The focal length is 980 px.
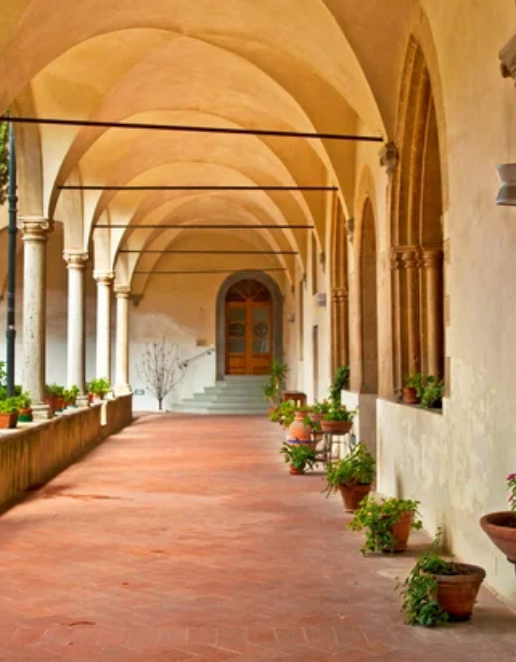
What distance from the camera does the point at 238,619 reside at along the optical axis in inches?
194

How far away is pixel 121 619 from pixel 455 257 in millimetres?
3195

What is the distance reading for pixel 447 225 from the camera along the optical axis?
679 centimetres

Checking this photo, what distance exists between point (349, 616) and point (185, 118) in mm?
10091

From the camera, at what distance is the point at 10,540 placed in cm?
717

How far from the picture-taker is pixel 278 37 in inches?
371

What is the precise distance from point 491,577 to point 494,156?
2.39 m

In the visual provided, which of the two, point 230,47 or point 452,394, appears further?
point 230,47

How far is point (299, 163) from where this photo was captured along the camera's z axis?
47.1 ft

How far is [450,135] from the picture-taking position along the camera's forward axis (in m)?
6.58

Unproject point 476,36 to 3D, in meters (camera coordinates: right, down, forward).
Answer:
(1.31, -1.77, 5.80)

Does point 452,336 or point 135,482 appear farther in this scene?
point 135,482

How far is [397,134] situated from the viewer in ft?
28.5

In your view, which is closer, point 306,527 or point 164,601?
point 164,601

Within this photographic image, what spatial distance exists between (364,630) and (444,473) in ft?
7.31

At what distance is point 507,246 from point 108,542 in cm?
364

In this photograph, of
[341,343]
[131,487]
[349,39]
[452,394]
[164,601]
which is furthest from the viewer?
[341,343]

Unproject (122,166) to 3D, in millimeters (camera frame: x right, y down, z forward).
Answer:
(-2176, -2655, 15632)

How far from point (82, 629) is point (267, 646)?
0.95m

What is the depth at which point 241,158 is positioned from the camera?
16.8m

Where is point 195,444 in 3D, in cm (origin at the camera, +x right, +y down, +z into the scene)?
(-100, 180, 1562)

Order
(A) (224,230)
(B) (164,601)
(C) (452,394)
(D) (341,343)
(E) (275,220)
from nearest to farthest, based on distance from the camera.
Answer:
1. (B) (164,601)
2. (C) (452,394)
3. (D) (341,343)
4. (E) (275,220)
5. (A) (224,230)

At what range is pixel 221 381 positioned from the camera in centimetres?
2723
